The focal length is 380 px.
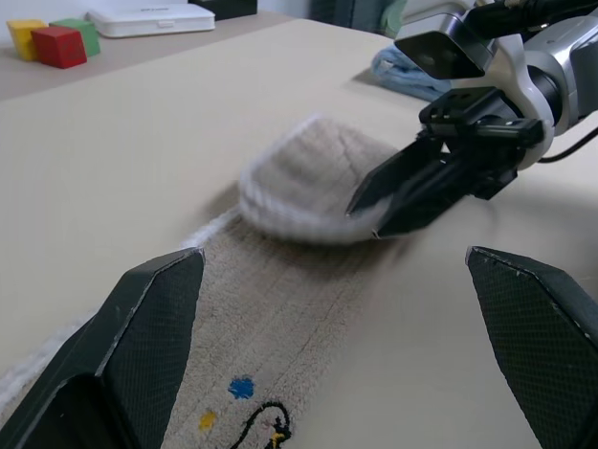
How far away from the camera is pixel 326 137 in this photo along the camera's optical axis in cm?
31.7

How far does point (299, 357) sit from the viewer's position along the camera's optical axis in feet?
0.579

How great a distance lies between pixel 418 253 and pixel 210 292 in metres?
0.135

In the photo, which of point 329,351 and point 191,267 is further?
point 329,351

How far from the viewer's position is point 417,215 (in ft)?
0.663

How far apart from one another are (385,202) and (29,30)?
1.666 ft

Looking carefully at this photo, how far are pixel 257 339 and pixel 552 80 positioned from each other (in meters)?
0.230

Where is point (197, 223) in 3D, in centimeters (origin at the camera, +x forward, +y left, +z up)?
(24.5, 6.6, 0.0)

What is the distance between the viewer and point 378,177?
226mm

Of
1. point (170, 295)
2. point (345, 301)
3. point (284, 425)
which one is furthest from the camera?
point (345, 301)

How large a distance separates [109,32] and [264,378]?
619 mm

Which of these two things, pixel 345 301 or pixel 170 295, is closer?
pixel 170 295

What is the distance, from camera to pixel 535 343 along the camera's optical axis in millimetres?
71

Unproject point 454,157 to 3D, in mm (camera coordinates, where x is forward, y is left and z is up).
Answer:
(221, -92, 40)

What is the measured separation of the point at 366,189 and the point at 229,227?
0.090m

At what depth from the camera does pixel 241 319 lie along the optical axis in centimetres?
18.9

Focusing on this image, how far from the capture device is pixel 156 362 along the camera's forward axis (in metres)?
0.070

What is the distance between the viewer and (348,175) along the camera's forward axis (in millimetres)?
289

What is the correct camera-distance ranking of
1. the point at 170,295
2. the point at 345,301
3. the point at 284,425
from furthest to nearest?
the point at 345,301, the point at 284,425, the point at 170,295

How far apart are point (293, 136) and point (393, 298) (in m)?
0.162

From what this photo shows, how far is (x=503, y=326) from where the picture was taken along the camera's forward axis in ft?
0.273

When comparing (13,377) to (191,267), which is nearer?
(191,267)

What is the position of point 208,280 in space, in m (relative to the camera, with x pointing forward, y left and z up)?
(0.205, 0.050, -0.031)
